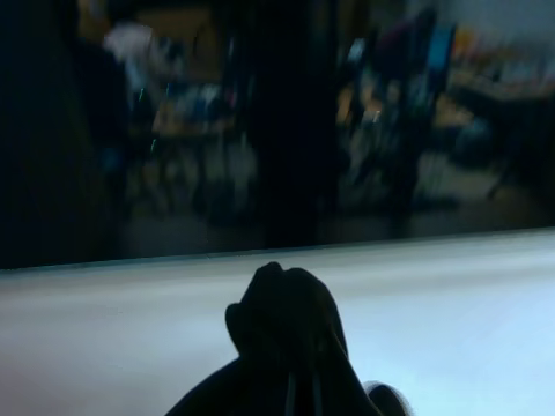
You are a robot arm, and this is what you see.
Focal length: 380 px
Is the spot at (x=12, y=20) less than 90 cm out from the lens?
yes
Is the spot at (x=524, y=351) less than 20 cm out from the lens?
no
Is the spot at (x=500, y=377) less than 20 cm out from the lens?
no
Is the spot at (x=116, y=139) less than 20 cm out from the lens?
no
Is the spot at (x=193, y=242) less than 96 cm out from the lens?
yes
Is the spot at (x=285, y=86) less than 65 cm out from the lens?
yes
